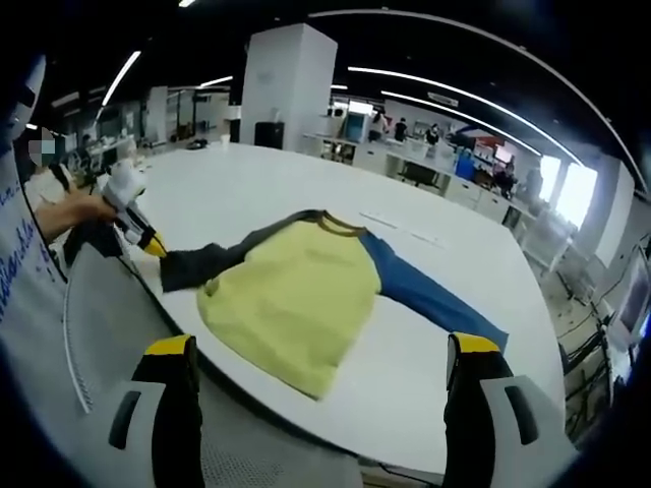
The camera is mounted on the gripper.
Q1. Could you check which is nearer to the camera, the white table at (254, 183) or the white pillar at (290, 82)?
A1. The white table, I think.

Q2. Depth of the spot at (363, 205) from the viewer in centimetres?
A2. Looks like 73.1 cm.

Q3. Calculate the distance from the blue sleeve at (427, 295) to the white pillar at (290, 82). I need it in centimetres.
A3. About 311.7 cm.

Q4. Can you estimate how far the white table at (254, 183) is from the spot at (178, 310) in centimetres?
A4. Close to 61.0 cm.

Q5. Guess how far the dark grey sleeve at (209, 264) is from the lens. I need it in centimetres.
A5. That's 37.3 cm.

